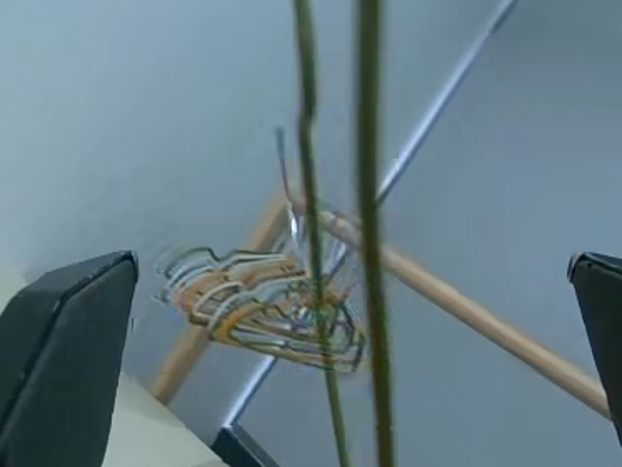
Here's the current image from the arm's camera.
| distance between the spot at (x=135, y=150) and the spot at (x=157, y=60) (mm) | 125 |
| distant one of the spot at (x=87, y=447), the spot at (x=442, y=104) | spot at (x=442, y=104) |
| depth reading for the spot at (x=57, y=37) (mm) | 689 |
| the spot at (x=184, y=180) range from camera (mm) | 988 |
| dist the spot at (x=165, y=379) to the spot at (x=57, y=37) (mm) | 408 |
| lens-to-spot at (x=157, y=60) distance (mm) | 817 |
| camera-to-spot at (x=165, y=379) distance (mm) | 791 |
